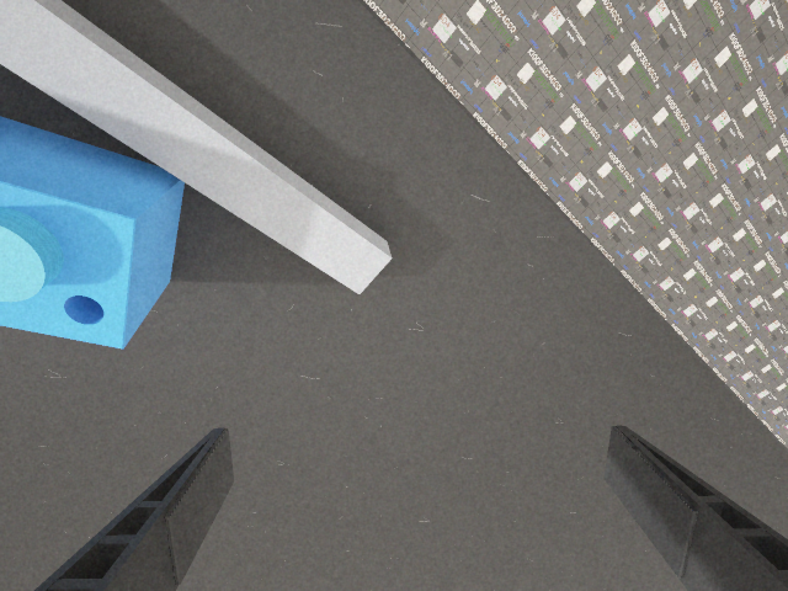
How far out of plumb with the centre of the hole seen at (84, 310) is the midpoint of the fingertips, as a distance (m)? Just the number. 0.127
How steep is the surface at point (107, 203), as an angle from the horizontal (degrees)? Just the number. 89
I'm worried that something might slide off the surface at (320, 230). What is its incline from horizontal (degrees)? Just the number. 0
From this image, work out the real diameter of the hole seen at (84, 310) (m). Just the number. 0.014
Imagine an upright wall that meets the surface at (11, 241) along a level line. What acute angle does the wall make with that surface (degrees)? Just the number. 90
